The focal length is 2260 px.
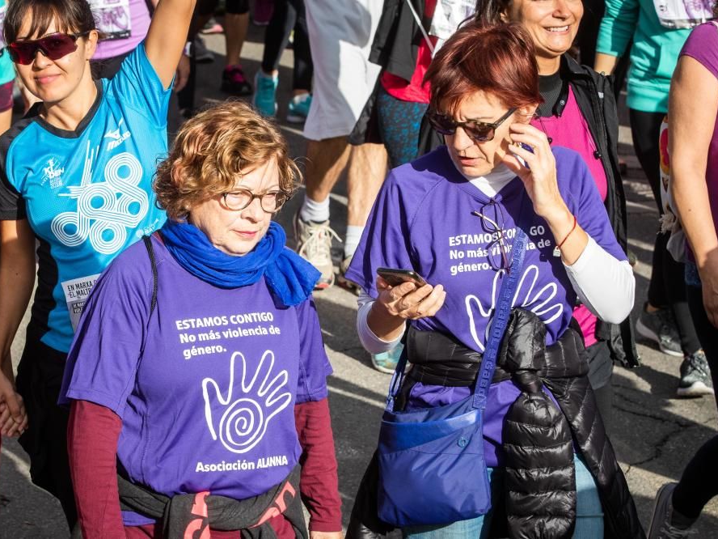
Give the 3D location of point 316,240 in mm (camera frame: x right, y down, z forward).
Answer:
(-231, -156, 12338)

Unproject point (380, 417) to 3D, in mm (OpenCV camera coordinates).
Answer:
(91, 628, 9640)

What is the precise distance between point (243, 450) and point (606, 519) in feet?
3.36

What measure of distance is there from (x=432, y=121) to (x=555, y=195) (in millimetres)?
398

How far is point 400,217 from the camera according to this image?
569cm

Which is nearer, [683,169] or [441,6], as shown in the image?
[683,169]

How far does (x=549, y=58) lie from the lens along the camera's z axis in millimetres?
6813

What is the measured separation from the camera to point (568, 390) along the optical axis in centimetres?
562

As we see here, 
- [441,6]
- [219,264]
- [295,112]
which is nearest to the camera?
[219,264]

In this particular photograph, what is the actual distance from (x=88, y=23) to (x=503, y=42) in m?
1.50

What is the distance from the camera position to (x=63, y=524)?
8.09m

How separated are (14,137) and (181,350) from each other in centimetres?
162

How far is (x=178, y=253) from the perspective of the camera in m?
5.04

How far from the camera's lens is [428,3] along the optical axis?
1062cm

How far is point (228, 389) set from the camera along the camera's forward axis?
504 cm

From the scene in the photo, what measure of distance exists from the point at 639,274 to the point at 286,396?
7.88 meters

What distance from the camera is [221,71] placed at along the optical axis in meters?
20.2

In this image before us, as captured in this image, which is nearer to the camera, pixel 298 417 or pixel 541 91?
pixel 298 417

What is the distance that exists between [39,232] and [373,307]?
3.81 feet

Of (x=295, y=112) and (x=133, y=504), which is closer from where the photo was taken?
(x=133, y=504)

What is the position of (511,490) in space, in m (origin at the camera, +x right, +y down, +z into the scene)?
(0.37, 0.53, 5.44)

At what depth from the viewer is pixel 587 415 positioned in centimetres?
563

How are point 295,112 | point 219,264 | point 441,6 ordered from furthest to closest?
1. point 295,112
2. point 441,6
3. point 219,264
